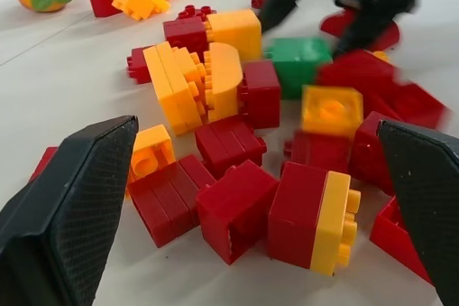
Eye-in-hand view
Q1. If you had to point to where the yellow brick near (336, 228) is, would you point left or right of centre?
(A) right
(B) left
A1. (A)

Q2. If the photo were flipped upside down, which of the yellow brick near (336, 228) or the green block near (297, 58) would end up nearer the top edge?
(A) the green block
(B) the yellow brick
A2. (B)

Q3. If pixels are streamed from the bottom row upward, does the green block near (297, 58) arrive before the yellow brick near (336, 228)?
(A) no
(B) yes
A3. (A)

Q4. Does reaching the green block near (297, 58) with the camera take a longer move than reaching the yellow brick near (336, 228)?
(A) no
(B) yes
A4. (B)

